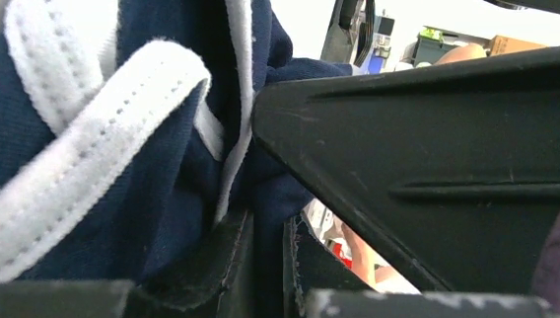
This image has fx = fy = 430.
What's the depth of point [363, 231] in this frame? Estimated at 8.5 centimetres.
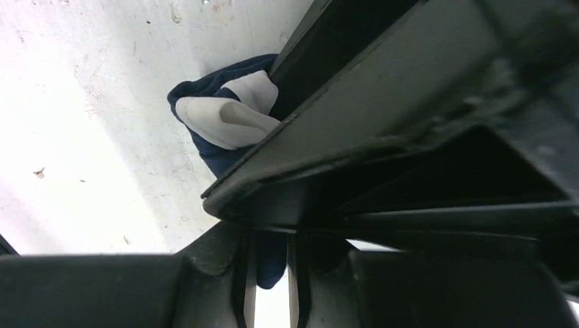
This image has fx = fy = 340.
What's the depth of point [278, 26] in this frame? Estimated at 10.8 centimetres.
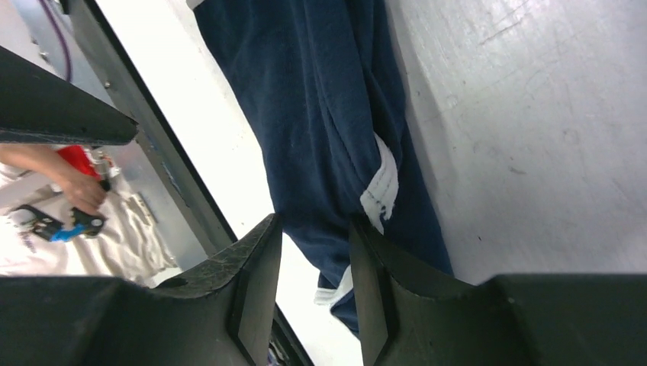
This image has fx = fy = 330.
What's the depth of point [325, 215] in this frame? Estimated at 14.3 centimetres.
